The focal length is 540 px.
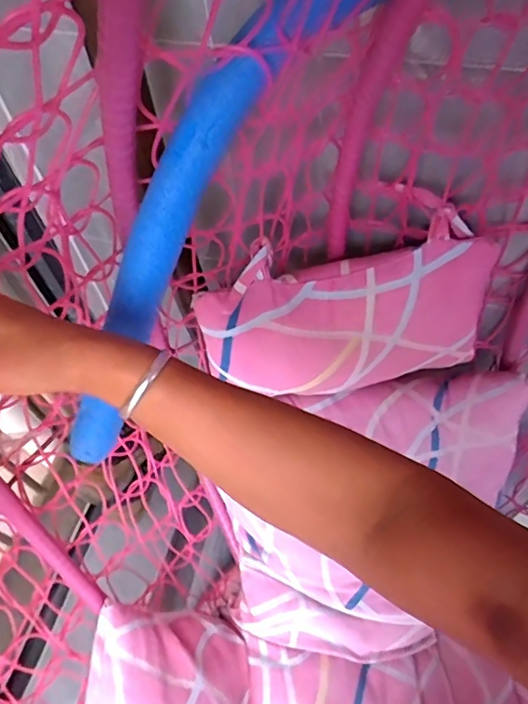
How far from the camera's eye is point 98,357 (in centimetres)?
32.2

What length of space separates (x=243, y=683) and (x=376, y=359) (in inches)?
17.66

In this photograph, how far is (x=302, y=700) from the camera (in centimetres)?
70.1

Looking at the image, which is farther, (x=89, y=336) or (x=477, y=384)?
(x=477, y=384)

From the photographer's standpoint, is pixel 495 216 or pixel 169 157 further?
pixel 495 216

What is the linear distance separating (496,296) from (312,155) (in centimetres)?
32.1

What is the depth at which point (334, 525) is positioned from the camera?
316mm

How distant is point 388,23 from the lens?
32.5 cm

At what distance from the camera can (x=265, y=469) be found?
1.059ft

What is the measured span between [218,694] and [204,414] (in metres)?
0.488

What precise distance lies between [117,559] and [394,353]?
0.436m

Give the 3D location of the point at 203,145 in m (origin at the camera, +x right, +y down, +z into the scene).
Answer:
(-0.039, -0.133, 0.345)

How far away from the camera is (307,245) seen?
60.2 cm

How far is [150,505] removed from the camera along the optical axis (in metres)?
0.716

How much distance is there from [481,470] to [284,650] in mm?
356

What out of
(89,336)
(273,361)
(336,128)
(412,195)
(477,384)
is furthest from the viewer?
(477,384)

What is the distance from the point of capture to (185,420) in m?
0.326

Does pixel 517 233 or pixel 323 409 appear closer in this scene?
pixel 517 233

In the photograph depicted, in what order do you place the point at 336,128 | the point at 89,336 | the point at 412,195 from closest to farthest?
the point at 89,336
the point at 336,128
the point at 412,195

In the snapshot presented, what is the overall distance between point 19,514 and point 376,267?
44.6cm

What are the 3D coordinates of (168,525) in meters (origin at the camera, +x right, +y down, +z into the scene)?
(-0.129, 0.235, 0.731)

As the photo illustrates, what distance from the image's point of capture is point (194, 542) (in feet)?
2.457

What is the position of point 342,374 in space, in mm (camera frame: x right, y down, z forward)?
(93, 27, 637)
